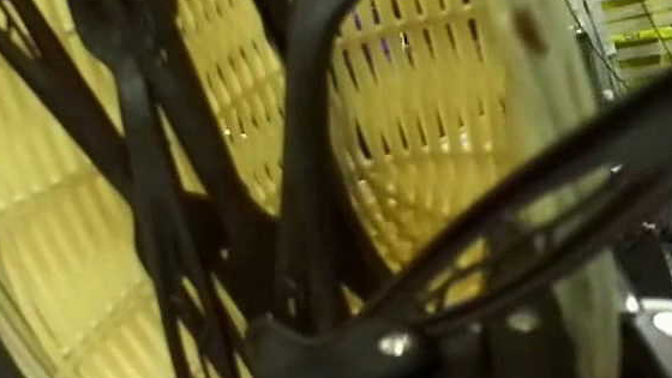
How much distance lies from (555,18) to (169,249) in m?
0.117

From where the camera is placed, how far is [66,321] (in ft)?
0.721

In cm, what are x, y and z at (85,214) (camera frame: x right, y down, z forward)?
(-6.4, 0.6, 22.9)

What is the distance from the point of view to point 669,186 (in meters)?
0.102

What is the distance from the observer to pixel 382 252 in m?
0.199

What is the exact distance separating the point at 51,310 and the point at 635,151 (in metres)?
0.160

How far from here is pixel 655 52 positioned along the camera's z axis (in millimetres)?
4107

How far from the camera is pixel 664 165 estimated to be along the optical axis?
0.102 metres

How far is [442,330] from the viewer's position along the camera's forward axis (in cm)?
12.0

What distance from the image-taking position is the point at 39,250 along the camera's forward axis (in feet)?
0.724

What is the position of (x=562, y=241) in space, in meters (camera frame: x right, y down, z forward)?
(0.029, 0.007, 0.112)

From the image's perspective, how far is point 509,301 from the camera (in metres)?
0.117

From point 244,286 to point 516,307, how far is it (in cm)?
9.2

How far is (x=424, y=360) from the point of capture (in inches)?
4.60

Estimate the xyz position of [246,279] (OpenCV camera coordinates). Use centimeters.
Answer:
(-2.0, 2.0, 20.0)
